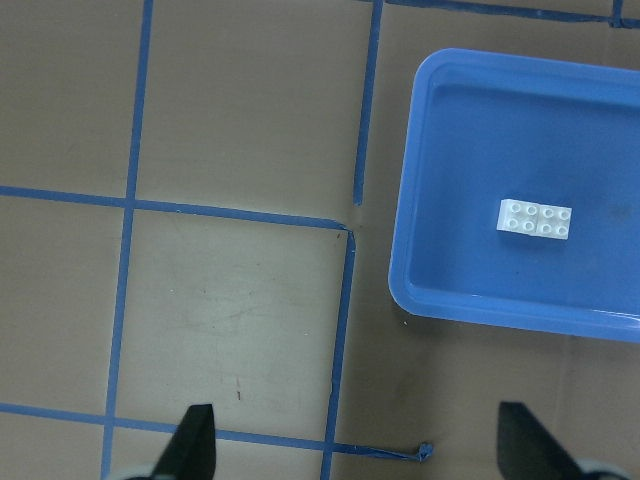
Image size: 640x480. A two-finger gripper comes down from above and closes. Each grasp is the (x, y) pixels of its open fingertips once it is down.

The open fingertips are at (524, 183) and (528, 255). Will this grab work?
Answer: Yes

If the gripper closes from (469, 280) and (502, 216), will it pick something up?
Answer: No

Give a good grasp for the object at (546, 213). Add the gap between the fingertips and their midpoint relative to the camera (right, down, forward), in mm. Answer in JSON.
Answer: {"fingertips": [[525, 244], [534, 194]], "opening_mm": 53, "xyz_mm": [214, -20, 481]}

